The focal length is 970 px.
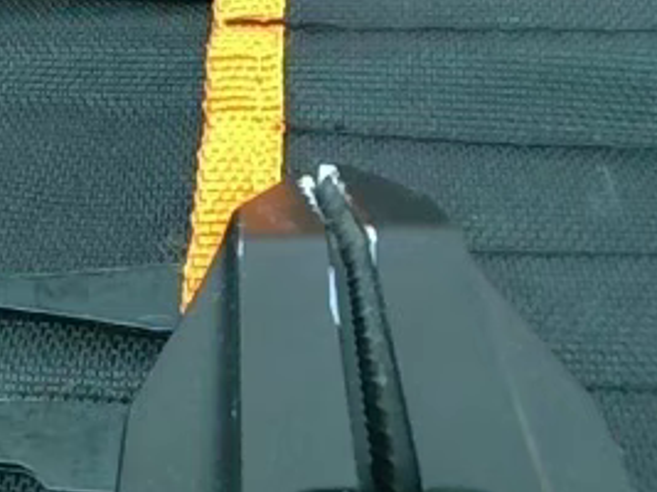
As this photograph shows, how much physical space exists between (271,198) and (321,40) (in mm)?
39

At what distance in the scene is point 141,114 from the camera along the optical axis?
123mm

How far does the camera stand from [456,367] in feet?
0.22

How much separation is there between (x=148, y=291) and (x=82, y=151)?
2.4 centimetres

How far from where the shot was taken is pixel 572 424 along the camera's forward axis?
0.07 meters

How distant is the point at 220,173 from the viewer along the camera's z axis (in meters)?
0.11

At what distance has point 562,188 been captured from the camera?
0.12 m

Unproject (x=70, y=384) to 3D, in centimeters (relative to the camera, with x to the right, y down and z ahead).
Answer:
(-2.7, 1.5, 10.2)

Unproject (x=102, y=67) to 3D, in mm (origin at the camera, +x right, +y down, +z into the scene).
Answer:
(-30, -24, 127)

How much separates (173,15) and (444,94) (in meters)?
0.04

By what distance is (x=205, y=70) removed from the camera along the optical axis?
0.12 m

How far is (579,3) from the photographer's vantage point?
0.431 feet

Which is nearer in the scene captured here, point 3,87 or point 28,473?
point 28,473

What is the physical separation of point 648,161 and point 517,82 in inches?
0.71

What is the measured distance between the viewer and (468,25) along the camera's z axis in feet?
0.42

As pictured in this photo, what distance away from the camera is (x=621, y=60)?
0.411 feet

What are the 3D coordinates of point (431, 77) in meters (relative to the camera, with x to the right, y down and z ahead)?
(0.013, -0.021, 0.123)

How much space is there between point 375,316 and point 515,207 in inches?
1.84

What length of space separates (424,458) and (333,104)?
67 millimetres
